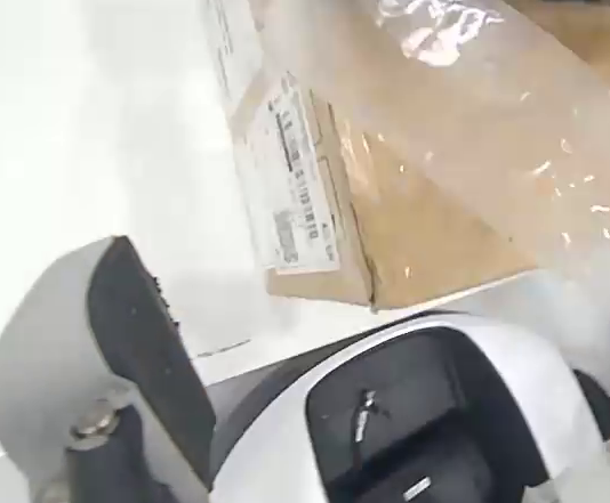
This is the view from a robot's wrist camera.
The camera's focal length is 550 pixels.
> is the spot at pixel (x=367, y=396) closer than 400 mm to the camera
no
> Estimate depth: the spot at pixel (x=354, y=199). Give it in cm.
20.0
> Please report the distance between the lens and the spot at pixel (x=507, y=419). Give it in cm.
76.0
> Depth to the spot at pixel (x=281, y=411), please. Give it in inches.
27.9
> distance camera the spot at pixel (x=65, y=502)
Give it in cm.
9.1
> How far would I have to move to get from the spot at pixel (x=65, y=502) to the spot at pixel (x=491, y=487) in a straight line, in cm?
86.6
